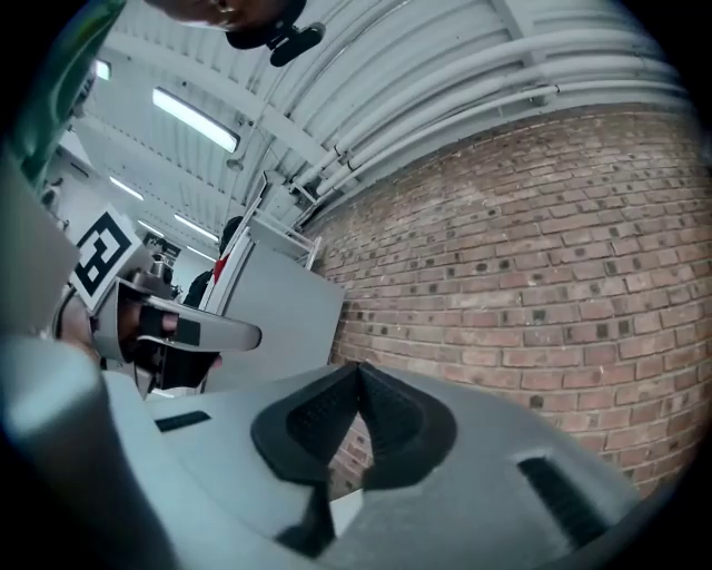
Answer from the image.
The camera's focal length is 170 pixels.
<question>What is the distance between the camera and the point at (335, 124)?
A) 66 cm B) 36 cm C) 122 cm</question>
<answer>C</answer>
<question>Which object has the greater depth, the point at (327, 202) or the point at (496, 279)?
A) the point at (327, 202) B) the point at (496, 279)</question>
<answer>A</answer>
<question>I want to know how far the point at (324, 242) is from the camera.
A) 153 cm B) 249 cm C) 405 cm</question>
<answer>A</answer>
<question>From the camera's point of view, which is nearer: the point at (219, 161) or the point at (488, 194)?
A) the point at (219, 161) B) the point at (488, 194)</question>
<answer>B</answer>
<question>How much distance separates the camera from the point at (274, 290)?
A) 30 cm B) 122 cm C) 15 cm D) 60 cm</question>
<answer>D</answer>
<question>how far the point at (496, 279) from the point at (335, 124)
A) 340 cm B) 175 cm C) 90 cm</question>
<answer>B</answer>
